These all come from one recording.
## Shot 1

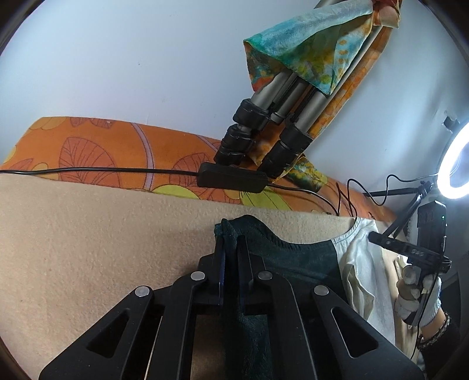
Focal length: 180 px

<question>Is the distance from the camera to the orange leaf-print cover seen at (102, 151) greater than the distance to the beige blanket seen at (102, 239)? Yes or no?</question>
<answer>Yes.</answer>
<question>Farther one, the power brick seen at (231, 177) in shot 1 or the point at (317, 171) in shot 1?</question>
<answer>point at (317, 171) in shot 1</answer>
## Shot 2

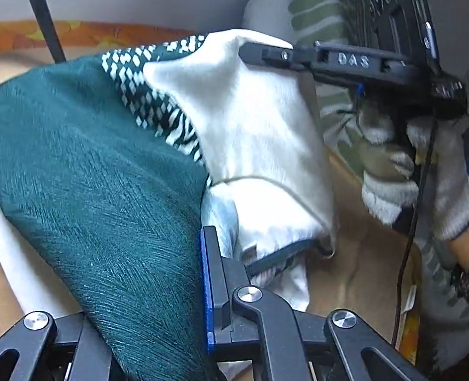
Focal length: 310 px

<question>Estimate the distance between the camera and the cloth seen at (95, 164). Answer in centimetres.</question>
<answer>10.1</answer>
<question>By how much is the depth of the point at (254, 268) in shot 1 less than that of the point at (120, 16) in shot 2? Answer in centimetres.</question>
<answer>29.9</answer>
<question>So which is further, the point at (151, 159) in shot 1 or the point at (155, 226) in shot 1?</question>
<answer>point at (151, 159) in shot 1</answer>
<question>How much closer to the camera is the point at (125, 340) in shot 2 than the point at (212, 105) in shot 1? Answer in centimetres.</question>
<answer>10.5</answer>
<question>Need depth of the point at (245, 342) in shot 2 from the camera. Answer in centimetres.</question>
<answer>7.0</answer>
